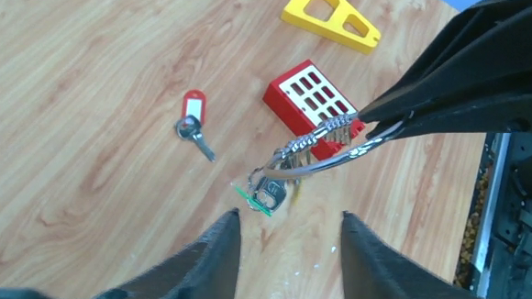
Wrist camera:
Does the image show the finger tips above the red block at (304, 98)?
No.
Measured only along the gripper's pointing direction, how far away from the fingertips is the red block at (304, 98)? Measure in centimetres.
Looks like 24.6 cm.
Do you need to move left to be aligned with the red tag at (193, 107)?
yes
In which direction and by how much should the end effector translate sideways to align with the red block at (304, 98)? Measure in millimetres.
12 mm to the right, approximately.
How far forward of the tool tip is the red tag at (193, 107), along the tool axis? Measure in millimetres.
That'd be 227 mm.
